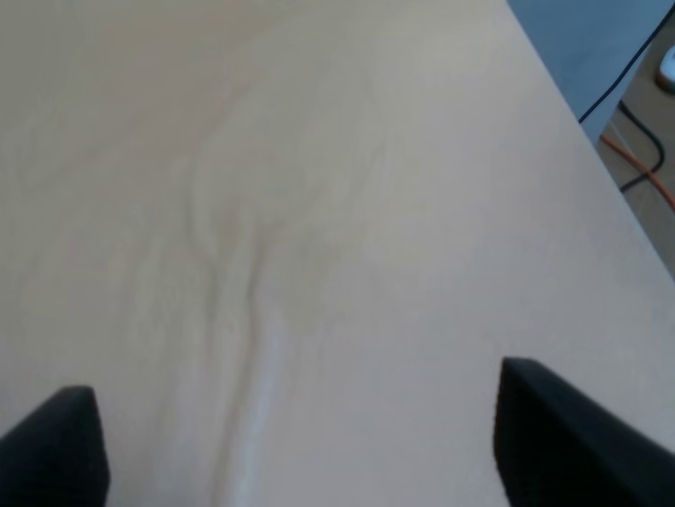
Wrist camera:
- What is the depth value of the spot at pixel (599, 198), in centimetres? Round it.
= 44
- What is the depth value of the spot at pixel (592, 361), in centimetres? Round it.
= 38
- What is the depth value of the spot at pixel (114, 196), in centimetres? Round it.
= 44
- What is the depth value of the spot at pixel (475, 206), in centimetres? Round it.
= 44
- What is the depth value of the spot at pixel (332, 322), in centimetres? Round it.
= 39
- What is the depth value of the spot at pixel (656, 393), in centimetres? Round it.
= 37
